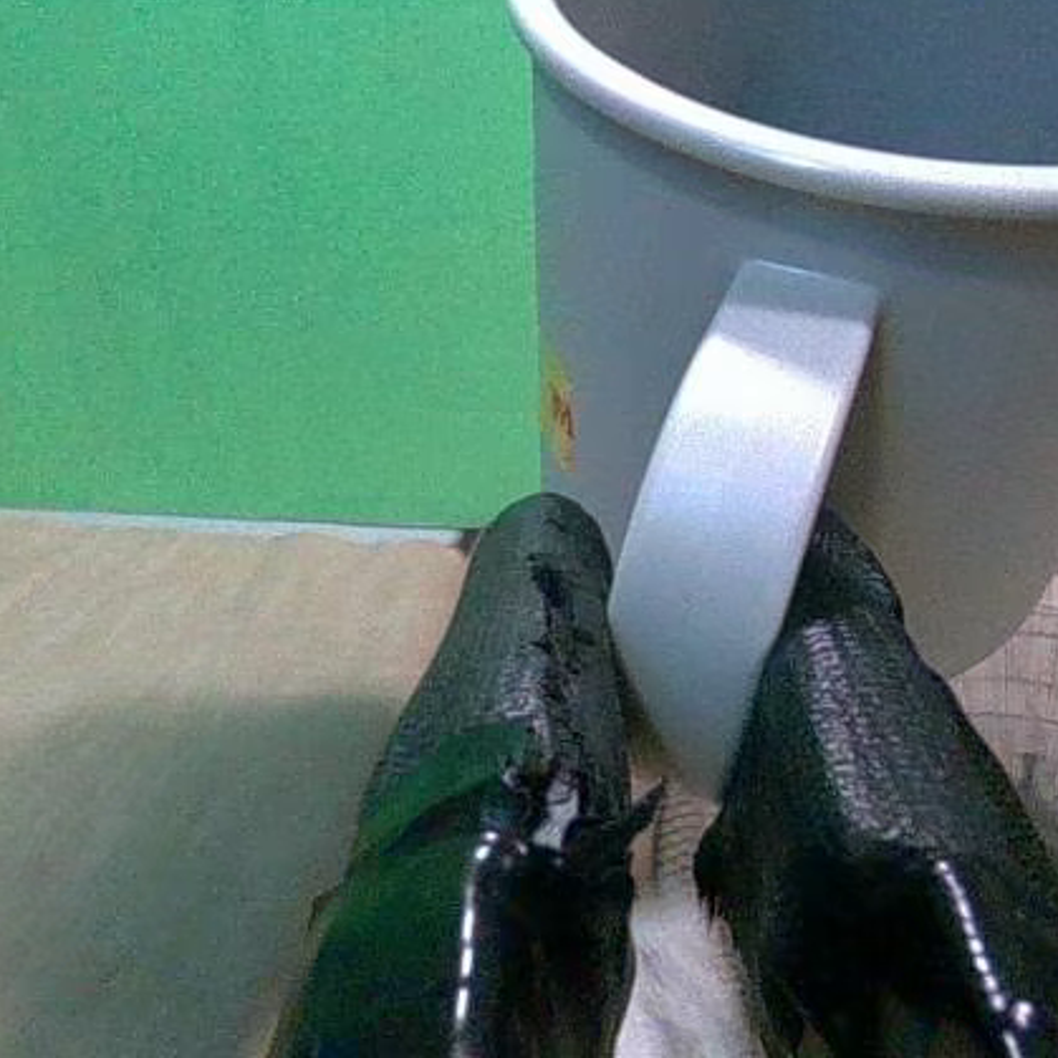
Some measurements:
(1) If the mug were mistakenly moved to exactly where the handle is, would it shift to the right or left?
a) right
b) left
Solution: b
(2) Would moving the handle rightward in the camera view bring it horizontally closer to the mug?
a) yes
b) no
Solution: a
(3) Turn the image upside down: which of the handle or the mug would now appear higher?
a) the mug
b) the handle
Solution: b
(4) If this picture were rotated 90 degrees counterclockwise, which of the mug or the handle would be further left?
a) the mug
b) the handle
Solution: a
